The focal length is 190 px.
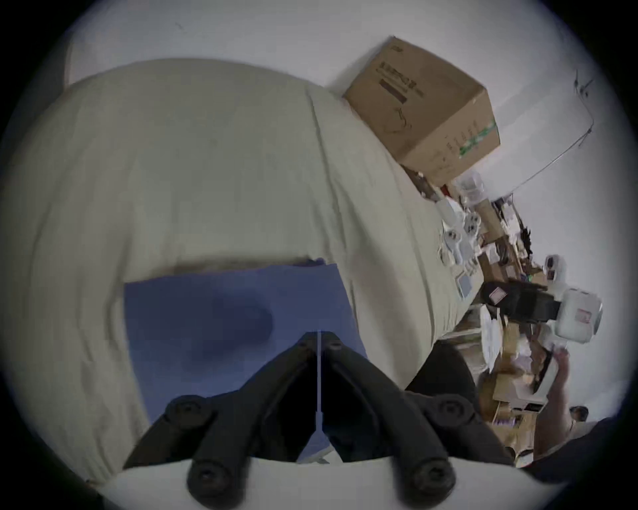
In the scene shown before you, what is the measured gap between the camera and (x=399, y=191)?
0.505 m

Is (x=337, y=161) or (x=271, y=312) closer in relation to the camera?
(x=271, y=312)

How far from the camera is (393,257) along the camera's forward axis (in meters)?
0.339

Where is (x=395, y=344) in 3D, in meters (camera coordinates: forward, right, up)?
(0.257, 0.118, -0.137)

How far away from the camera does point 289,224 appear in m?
0.244

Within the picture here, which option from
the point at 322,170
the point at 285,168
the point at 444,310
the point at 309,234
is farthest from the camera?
the point at 444,310

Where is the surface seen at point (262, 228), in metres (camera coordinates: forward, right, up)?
(0.221, -0.069, 0.033)

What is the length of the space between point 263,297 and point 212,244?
8.0 cm

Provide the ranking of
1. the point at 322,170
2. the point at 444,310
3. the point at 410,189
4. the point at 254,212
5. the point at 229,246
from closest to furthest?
the point at 229,246 < the point at 254,212 < the point at 322,170 < the point at 444,310 < the point at 410,189

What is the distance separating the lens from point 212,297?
0.478 ft

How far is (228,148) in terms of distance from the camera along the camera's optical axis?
0.245m

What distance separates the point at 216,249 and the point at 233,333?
0.091m

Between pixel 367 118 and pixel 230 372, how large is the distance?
999mm

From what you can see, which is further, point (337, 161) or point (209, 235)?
point (337, 161)

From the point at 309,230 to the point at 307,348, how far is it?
192 millimetres

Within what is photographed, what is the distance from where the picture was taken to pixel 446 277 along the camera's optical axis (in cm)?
45.9

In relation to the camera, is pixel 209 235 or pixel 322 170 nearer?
pixel 209 235

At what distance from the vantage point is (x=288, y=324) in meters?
0.171

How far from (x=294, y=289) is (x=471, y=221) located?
790 mm

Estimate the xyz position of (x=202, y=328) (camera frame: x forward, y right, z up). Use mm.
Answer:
(130, -97, -60)

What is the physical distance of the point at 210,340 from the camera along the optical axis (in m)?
0.129

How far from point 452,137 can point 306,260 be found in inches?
30.97

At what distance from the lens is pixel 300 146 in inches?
13.38
